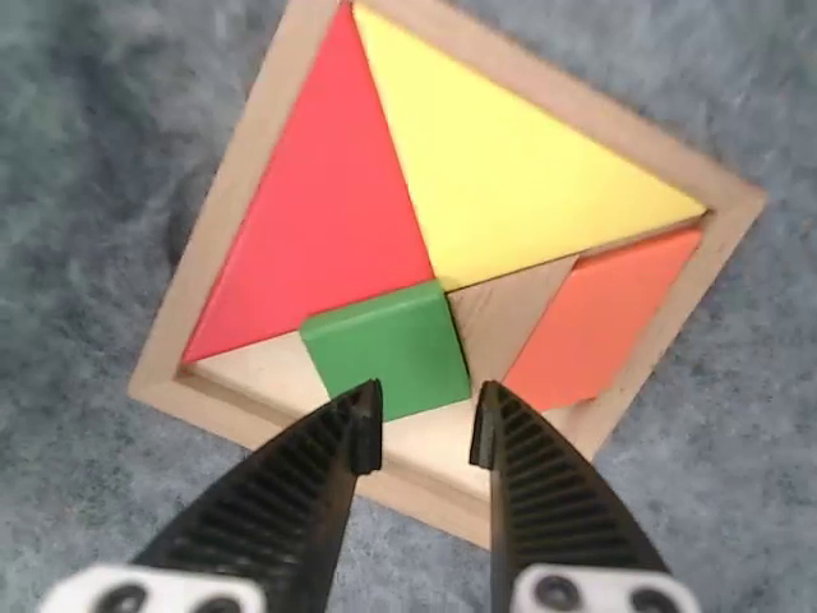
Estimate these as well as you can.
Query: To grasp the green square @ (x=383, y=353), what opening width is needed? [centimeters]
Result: I'd estimate 3.7 cm.
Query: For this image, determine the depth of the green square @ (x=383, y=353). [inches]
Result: About 5.8 in from the camera.
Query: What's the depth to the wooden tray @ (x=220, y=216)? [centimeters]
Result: The depth is 14.2 cm.
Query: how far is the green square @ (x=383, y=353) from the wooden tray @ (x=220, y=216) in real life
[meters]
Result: About 0.053 m.
